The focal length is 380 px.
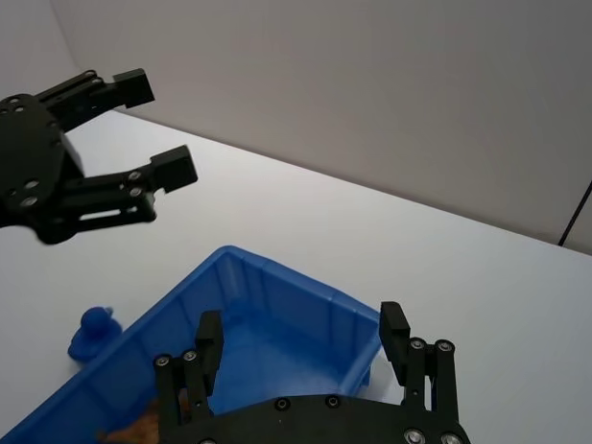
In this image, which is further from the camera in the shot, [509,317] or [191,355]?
[509,317]

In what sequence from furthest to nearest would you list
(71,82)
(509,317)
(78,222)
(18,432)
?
1. (509,317)
2. (18,432)
3. (71,82)
4. (78,222)

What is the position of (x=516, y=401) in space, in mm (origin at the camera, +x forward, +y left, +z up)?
(316, -184, -150)

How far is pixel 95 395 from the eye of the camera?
28.6 cm

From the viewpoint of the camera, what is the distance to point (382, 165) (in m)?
0.538

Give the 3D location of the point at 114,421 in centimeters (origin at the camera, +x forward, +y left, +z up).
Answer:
(30.9, 15.1, -16.6)

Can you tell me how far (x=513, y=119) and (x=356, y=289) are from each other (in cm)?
24.9

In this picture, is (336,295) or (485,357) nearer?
(336,295)

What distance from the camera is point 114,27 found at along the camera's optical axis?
698 mm

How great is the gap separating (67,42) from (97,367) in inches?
32.90

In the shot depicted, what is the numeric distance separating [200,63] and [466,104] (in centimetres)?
42.3

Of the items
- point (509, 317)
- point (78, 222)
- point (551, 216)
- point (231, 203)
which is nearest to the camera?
point (78, 222)

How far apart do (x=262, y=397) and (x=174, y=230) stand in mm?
274

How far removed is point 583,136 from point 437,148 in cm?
14.8

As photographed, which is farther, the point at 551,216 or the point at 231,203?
the point at 231,203

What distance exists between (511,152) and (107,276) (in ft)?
1.636

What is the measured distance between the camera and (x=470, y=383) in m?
0.330

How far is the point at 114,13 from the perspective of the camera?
67.6 centimetres

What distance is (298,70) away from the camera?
53.0 cm

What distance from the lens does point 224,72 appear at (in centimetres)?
60.3

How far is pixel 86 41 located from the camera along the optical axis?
2.580ft

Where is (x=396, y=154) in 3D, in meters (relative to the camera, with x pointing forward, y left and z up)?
(0.516, -0.137, 0.091)

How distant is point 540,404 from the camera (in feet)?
1.025
